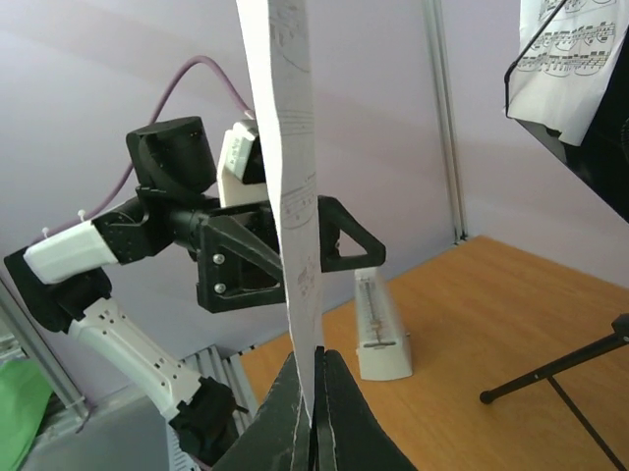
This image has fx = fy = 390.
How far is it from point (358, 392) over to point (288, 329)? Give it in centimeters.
91.9 cm
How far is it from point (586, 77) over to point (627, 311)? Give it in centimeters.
59.5 cm
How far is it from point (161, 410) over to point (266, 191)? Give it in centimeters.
40.5 cm
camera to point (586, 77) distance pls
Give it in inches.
10.6 in
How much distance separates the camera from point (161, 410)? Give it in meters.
0.536 m
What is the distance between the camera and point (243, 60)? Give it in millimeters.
743 mm
